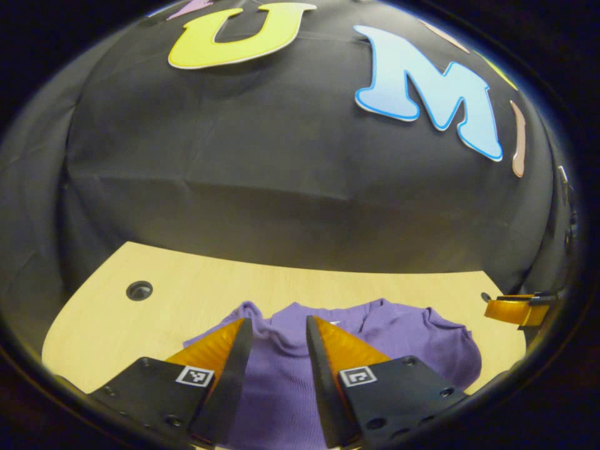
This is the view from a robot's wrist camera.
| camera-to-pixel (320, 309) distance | 0.30 m |
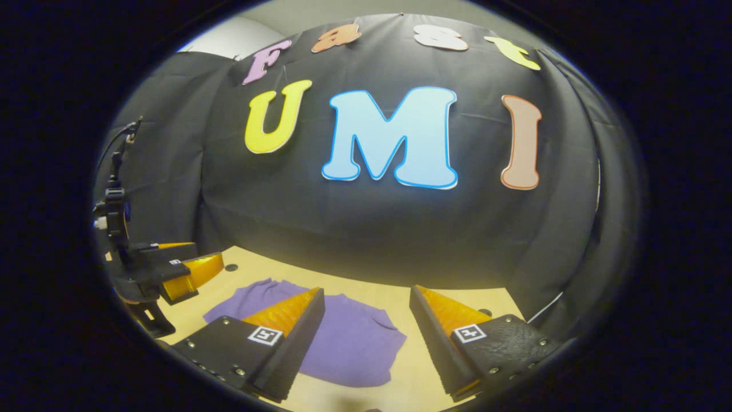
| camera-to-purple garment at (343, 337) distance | 0.30 m |
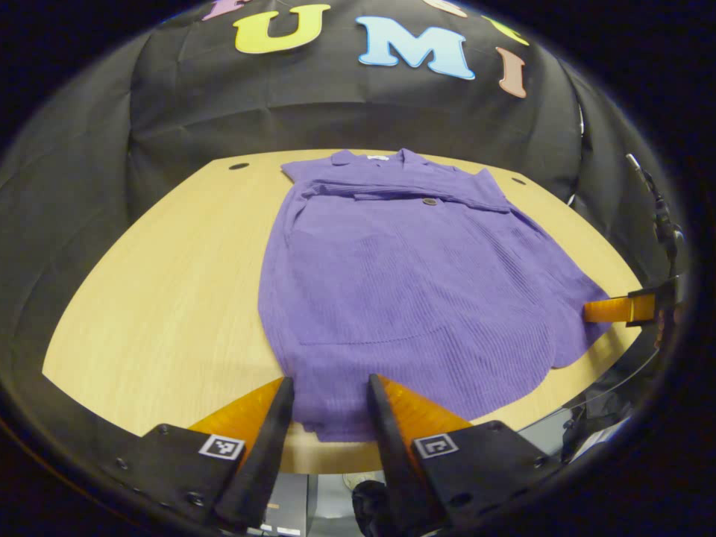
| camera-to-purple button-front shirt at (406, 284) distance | 0.23 m |
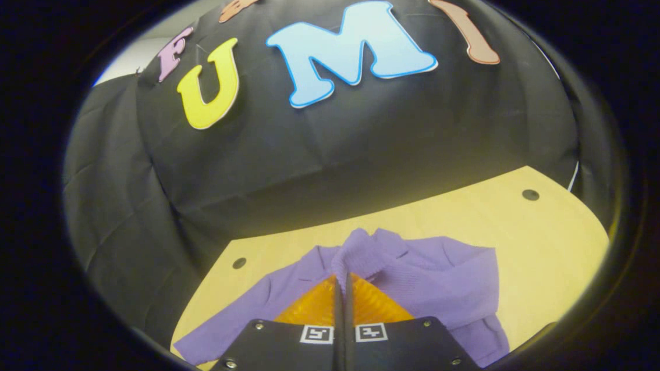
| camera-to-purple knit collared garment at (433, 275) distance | 0.22 m |
